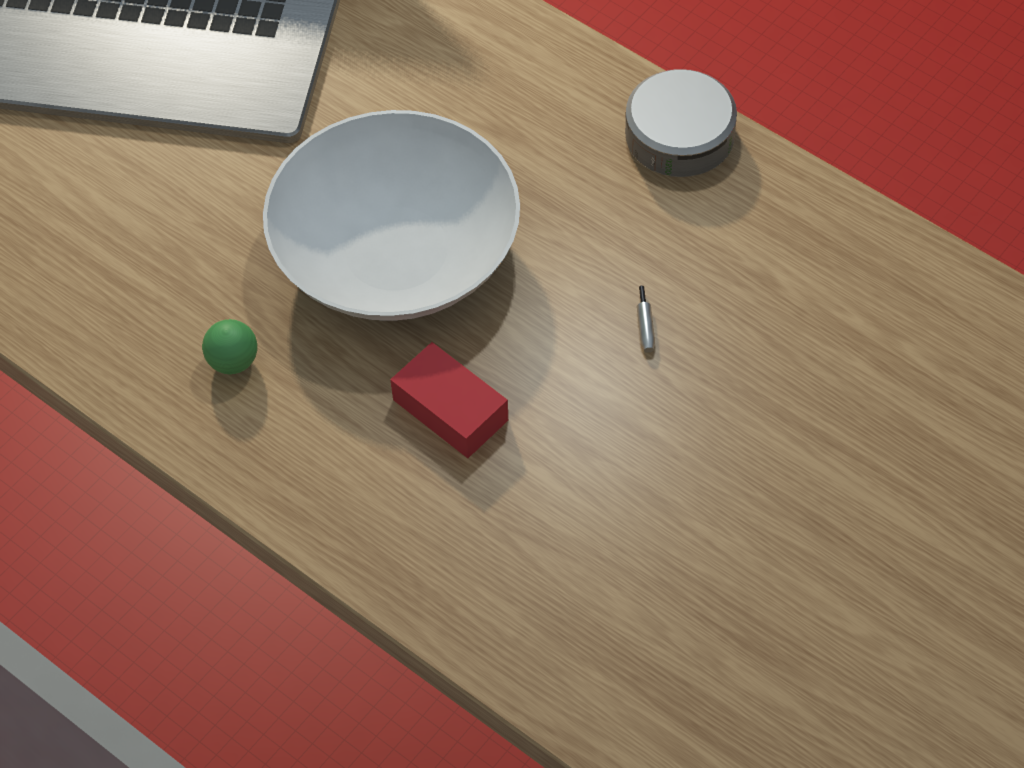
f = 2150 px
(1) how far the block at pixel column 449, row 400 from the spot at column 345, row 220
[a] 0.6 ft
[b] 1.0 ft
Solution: [a] 0.6 ft
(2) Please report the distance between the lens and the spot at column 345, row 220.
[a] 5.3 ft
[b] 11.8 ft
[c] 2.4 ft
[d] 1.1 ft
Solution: [a] 5.3 ft
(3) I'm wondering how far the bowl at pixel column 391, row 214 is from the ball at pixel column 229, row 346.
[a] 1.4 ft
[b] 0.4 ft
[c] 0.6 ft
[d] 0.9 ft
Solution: [c] 0.6 ft
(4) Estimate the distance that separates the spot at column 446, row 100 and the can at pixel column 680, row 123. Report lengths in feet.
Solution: 0.6 ft
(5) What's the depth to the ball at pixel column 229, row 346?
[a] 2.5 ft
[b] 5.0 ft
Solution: [b] 5.0 ft
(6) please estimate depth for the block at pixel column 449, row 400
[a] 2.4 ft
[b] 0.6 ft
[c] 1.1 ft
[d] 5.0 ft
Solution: [d] 5.0 ft
